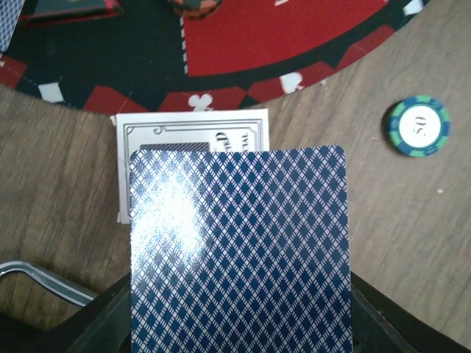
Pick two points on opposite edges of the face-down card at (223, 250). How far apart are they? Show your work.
True span ≈ 5.5 cm
Edge pixels: (131, 253), (349, 248)
Span in the image = √((349 - 131)² + (253 - 248)²) = 218 px
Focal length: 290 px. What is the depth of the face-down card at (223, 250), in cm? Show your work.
Depth = focal length · true span / span in the image = 290 · 5.5 / 218 = 7.3 cm
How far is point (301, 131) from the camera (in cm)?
18.9
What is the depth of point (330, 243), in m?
0.073
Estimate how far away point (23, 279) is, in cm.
18.5
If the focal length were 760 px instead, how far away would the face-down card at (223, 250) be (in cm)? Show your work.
Depth = focal length · true span / span in the image = 760 · 5.5 / 218 = 19.2 cm
